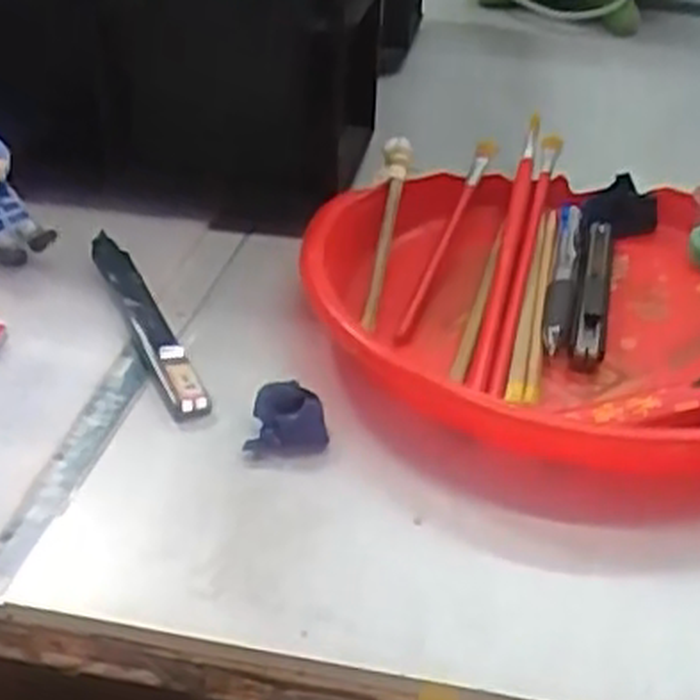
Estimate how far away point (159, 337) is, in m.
0.43
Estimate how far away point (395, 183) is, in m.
0.51
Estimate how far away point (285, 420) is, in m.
0.37
